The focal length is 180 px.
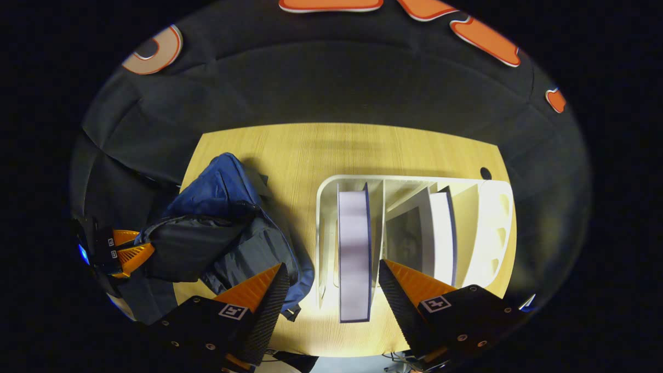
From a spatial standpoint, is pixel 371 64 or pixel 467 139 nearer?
pixel 371 64

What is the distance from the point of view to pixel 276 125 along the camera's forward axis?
515 mm

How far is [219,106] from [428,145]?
0.613m

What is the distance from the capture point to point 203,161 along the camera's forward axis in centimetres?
49.7

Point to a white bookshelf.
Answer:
(494, 220)

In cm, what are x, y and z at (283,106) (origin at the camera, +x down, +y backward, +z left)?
(-23.5, -39.7, 12.2)

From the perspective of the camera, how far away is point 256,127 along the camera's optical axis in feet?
1.707

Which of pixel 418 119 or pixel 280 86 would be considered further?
pixel 418 119

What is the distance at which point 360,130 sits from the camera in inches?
19.25

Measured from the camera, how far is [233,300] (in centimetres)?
7.3

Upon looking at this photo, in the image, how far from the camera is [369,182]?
25.6cm

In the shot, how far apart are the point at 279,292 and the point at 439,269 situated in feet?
0.539

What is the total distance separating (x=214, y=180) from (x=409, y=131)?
554 millimetres

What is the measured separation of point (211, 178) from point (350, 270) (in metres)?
0.379

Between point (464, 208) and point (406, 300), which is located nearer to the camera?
point (406, 300)

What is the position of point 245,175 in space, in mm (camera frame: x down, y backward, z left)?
(-28, -344, 184)

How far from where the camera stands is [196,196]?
34.4cm

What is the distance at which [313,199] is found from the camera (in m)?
0.432

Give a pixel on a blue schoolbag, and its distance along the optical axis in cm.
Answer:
(221, 193), 33.9 cm
